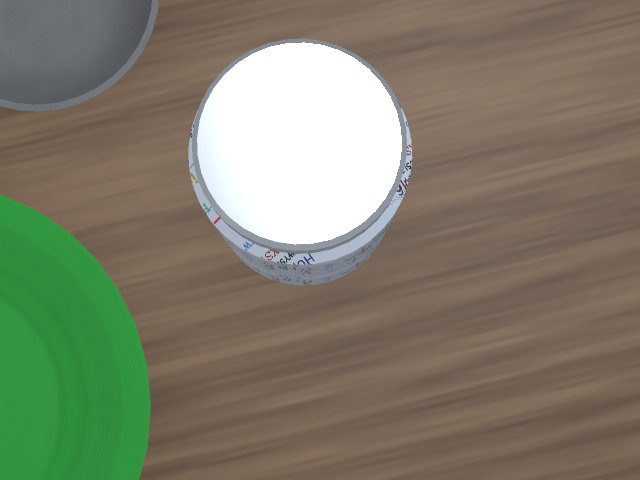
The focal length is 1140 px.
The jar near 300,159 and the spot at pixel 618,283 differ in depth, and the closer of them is the jar near 300,159.
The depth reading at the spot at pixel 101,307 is 0.499 m.
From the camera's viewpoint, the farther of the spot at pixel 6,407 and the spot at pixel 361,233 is the spot at pixel 6,407.
